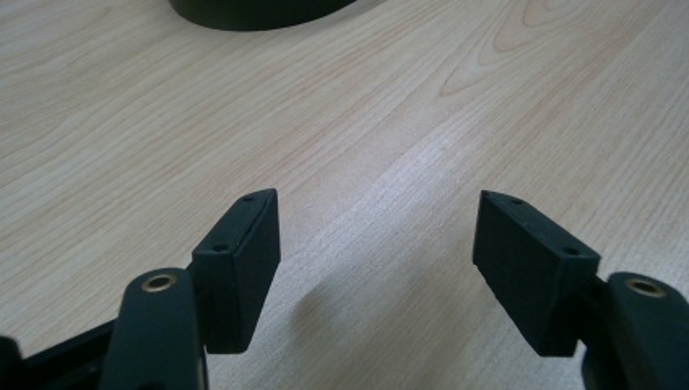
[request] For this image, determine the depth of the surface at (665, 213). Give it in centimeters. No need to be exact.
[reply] 13 centimeters from the camera.
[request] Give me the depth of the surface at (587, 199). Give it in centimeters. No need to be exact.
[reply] Close to 13 centimeters.
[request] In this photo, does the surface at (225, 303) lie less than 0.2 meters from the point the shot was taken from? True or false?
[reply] True
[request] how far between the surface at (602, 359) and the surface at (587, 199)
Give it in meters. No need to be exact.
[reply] That's roughly 0.09 meters.
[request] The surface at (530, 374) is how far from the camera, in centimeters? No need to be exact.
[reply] I'd say 10 centimeters.
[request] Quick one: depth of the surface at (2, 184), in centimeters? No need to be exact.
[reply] It's about 16 centimeters away.
